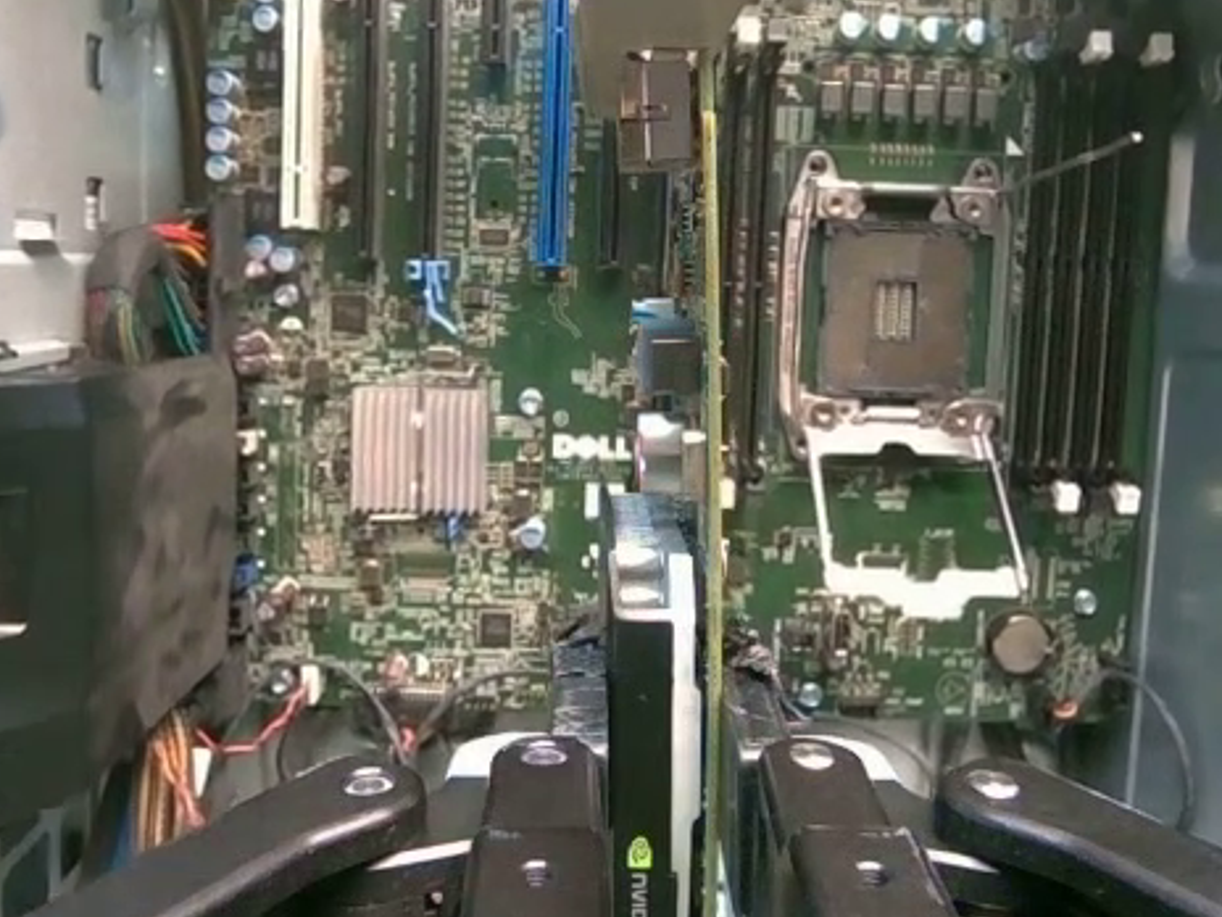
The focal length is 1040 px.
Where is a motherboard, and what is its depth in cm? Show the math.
Position in the image: (467, 343)
Endpoints: (228, 308), (1153, 258)
Size in pixels = sqrt((1153 - 228)**2 + (308 - 258)**2) = 926 px
Actual size ~ 31.0 cm
Depth = focal length * actual size / size in pixels = 1040 * 31.0 / 926 = 34.8 cm
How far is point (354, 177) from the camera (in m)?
0.341
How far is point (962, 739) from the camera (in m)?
0.376
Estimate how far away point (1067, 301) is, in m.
0.350
